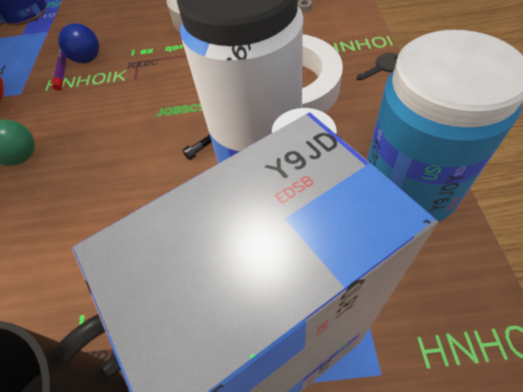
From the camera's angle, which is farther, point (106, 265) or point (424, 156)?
point (424, 156)

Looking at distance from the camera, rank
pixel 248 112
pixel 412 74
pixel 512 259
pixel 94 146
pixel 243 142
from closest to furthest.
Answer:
pixel 412 74 → pixel 248 112 → pixel 243 142 → pixel 94 146 → pixel 512 259

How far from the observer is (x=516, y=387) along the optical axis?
0.210 meters

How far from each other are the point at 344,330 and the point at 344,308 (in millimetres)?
40

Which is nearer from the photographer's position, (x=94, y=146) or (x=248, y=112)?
(x=248, y=112)

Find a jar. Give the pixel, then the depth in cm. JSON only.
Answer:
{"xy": [446, 115], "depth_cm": 18.4}

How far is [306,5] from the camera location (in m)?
0.444

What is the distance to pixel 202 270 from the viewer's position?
0.096m

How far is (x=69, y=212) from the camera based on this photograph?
0.308 meters

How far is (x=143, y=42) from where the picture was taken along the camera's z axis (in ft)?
1.460

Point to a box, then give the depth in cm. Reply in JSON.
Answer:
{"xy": [254, 267], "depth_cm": 9.5}

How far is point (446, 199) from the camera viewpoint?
0.238 metres

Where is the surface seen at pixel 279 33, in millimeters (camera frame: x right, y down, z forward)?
(10, -88, 195)

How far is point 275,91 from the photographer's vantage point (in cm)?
21.6

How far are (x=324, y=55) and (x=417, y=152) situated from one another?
0.637 feet

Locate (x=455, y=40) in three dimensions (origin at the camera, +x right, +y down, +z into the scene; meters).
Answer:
(0.112, -0.089, 0.206)

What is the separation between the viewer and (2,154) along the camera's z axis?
0.317 m

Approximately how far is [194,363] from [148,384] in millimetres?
11

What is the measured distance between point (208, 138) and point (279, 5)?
165 mm
